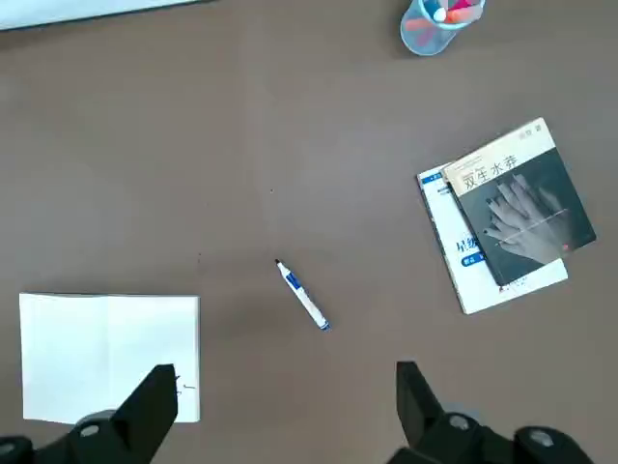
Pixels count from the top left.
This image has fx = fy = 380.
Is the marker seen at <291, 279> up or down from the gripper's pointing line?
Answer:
Down.
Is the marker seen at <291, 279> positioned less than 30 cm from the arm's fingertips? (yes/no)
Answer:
No.
